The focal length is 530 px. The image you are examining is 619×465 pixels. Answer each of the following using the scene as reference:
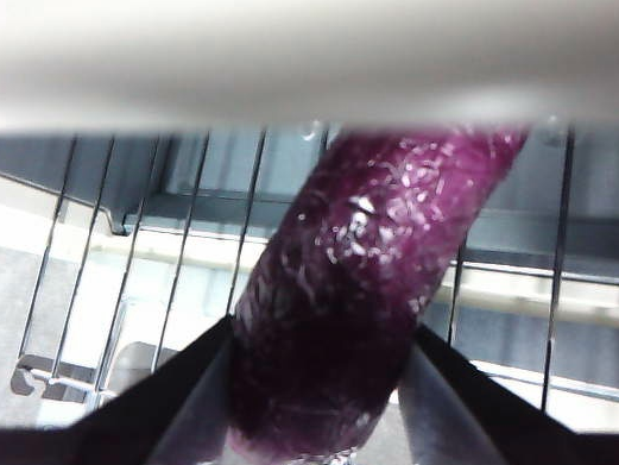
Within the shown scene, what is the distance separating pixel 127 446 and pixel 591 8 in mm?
93

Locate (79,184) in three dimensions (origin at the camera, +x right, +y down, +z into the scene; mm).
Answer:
(-103, -21, 241)

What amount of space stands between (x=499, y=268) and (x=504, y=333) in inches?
0.82

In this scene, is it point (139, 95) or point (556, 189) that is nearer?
point (139, 95)

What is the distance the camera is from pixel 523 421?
0.084m

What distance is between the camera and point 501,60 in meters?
0.085

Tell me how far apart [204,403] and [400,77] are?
7.0 centimetres

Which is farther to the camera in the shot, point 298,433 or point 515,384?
point 515,384

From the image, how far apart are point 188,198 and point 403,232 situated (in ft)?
0.578

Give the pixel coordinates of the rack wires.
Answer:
(181, 263)

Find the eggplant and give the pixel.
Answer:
[358, 299]

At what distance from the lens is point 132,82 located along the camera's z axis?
0.119 m

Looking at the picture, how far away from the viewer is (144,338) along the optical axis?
241mm

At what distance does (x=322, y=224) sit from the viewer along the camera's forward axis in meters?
0.102

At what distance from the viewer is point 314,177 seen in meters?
0.108

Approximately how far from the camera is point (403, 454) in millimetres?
215

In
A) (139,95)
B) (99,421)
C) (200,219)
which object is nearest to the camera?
(99,421)

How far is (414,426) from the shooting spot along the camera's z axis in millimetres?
115

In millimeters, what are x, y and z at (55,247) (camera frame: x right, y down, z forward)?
(-113, 7, 243)
